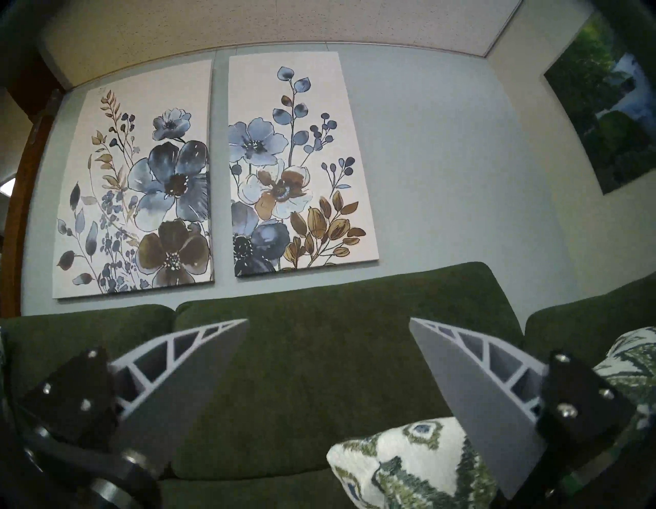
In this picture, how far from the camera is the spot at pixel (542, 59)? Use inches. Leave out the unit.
43.6
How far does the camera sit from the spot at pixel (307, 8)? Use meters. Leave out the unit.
1.168
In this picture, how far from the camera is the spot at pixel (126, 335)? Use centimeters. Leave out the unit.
56.8
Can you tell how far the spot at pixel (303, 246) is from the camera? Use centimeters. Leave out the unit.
104.8
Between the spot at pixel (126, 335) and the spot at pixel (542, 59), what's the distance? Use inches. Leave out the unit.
93.3
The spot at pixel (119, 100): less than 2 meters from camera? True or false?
True
